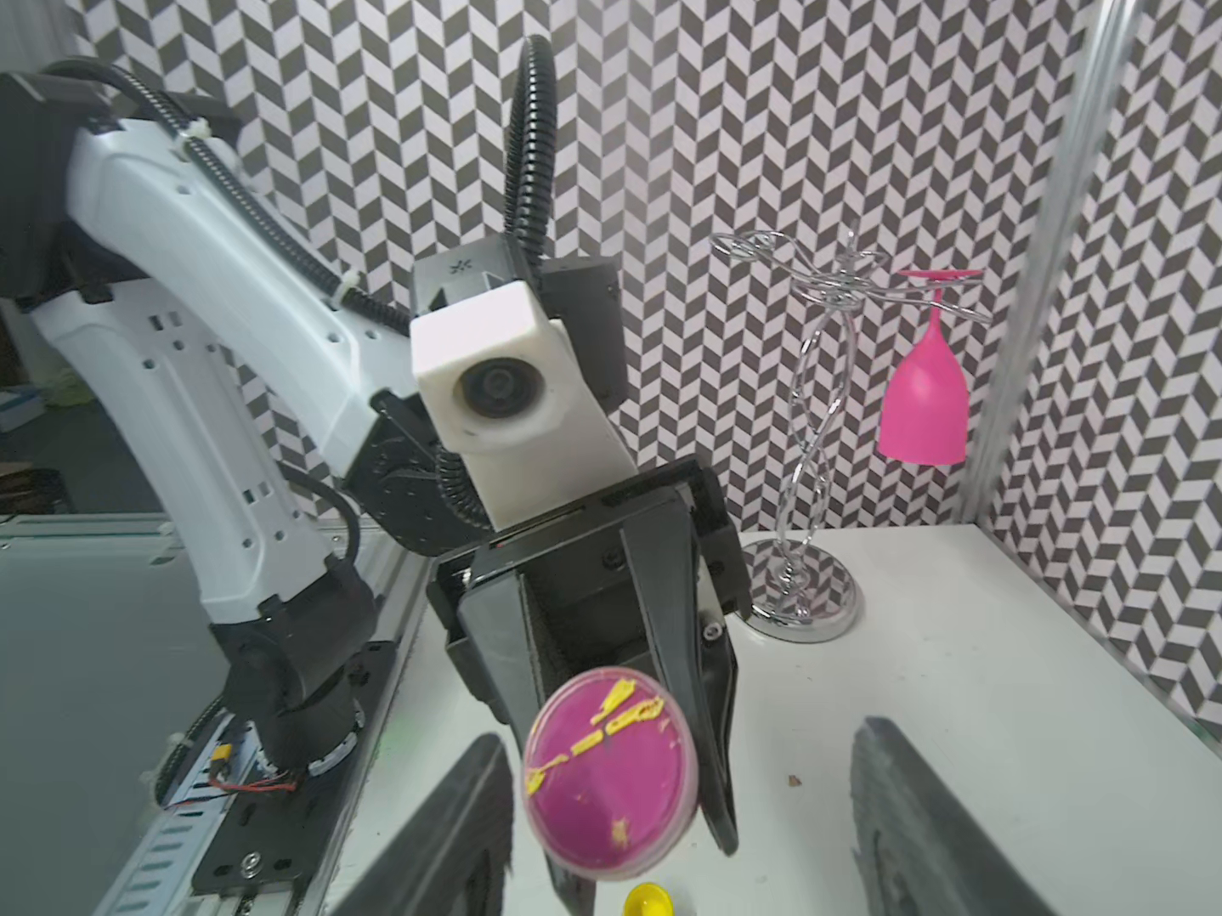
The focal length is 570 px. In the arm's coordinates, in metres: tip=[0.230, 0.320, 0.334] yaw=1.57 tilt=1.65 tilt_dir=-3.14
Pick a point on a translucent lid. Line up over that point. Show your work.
Translucent lid: pixel (606, 770)
Going straight down, the gripper lands at: (661, 840)
Gap right in the picture: about -0.010 m
Gap up in the picture: about 0.009 m
Picture right, in the arm's axes = (cos(yaw), sin(yaw)) = (cos(1.57), sin(1.57)) = (0.001, 1.000)
Picture up, in the arm's axes = (-sin(yaw), cos(yaw)) = (-1.000, 0.001)
Move = gap right * picture right + gap up * picture up = -0.010 * (0.001, 1.000) + 0.009 * (-1.000, 0.001) = (-0.009, -0.010) m
Goal = tip + move = (0.230, 0.320) + (-0.009, -0.010) = (0.221, 0.310) m
Length of the move = sqrt((-0.009)^2 + (-0.010)^2) = 0.013 m
Lined up before moving (within 0.02 m)? 0.013 < 0.02, so yes
